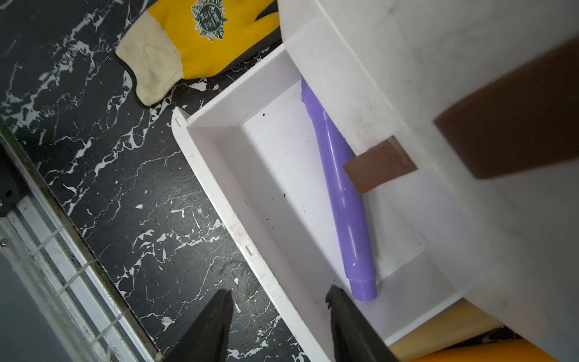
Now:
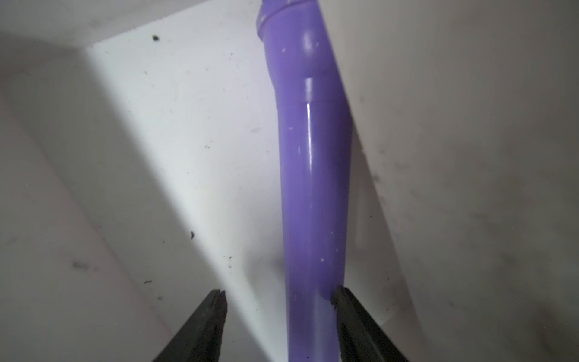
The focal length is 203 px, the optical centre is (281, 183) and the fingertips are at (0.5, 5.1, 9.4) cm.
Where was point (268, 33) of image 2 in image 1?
[305, 100]
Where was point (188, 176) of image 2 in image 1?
[280, 167]
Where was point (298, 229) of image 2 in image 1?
[333, 181]
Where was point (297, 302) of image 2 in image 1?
[338, 216]
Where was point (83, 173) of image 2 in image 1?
[242, 173]
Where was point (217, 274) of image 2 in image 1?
[299, 215]
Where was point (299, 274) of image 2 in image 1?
[337, 201]
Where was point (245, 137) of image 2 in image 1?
[302, 145]
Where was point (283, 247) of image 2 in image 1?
[327, 191]
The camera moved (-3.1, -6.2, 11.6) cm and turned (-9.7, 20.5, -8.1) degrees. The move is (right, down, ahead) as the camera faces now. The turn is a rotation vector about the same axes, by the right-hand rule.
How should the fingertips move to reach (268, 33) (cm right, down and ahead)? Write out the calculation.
In image 1: (305, 100)
Lens distortion: small, but non-square pixels can throw off triangulation
Depth by eye ~ 8.0 cm
Right of the camera ~ -0.5 cm
Down from the camera ~ -5.5 cm
From the fingertips = (right, down, depth) - fingertips = (-0.5, -5.5, 8.0) - (0.5, 5.1, 9.4) = (-1.0, -10.6, -1.4) cm
Would the fingertips close on that exact spot? no
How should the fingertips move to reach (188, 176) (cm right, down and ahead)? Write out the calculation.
In image 1: (280, 167)
Lens distortion: small
Corrected for the turn = (280, 167) rotated by (9.7, -20.5, 8.1) degrees = (208, 124)
Parallax in y = 124 - 176 = -52 px
Pixels from centre = 124 - 183 = -59 px
Depth = (focal length * move down - pixels from centre * move ahead) / parallax = (203 * (-6.2) - (-59) * 11.6) / (-52) = (-1258.6 - (-684.4)) / (-52) = -574.2 / (-52) = 11.0 cm
Right of the camera = (x - centre x) * depth / focal length = (188 - 281) * 11.0 / 203 = -5.0 cm
Down from the camera = (y - centre y) * depth / focal length = (176 - 183) * 11.0 / 203 = -0.4 cm
From the fingertips = (right, down, depth) - fingertips = (-5.0, -0.4, 11.0) - (0.5, 5.1, 9.4) = (-5.5, -5.5, 1.6) cm
Would the fingertips close on that exact spot? no
